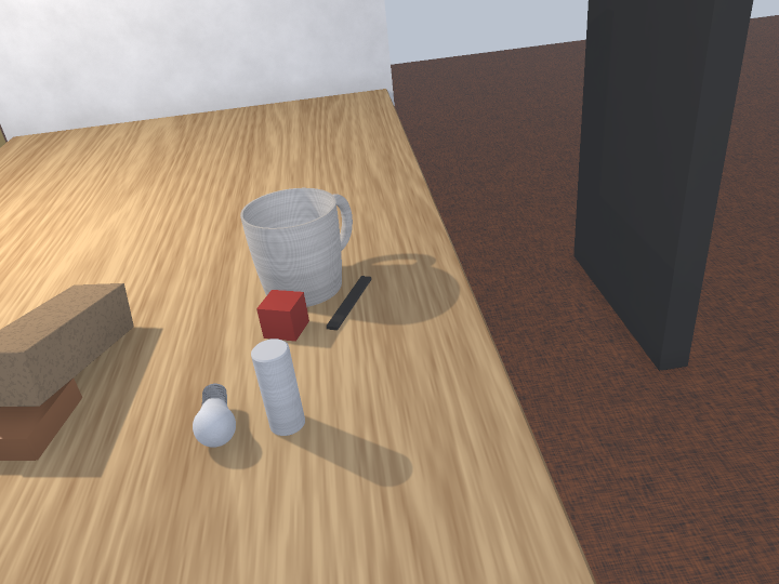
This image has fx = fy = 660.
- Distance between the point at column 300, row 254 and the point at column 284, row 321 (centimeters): 5.8 centimetres
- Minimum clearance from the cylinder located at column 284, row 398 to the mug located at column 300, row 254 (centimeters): 12.7 centimetres
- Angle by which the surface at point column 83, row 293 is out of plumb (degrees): 78°
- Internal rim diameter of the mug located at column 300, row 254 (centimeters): 7.7 centimetres
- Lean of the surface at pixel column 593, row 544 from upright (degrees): 90°
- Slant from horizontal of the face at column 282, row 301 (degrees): 0°
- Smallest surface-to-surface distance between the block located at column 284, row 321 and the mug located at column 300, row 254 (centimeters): 1.3 centimetres
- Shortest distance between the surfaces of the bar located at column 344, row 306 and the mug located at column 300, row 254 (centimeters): 1.3 centimetres
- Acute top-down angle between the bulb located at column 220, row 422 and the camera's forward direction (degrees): 9°
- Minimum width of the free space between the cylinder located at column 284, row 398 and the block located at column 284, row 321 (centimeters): 8.4 centimetres
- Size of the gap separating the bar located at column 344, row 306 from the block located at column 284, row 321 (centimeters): 1.9 centimetres
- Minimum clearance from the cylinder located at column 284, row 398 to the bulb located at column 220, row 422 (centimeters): 2.0 centimetres
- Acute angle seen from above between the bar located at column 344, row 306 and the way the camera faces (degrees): 22°
